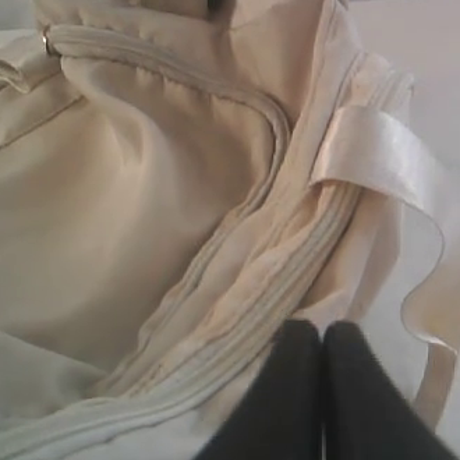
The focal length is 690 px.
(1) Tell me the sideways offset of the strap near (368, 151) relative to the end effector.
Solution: Right by 20 mm.
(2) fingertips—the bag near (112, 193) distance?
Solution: About 266 mm.
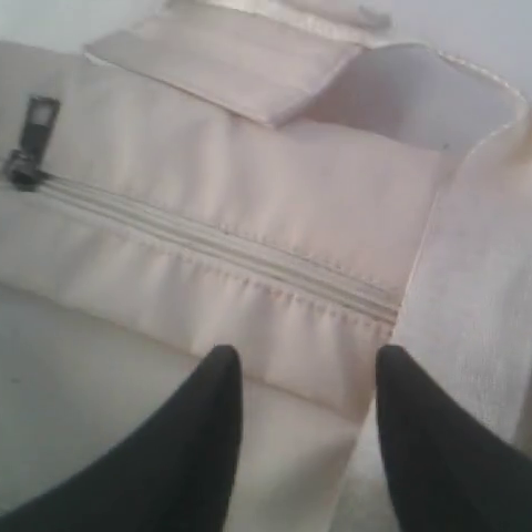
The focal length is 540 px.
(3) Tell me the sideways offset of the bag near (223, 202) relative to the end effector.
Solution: Left by 28 mm.
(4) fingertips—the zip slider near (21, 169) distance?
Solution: About 142 mm.
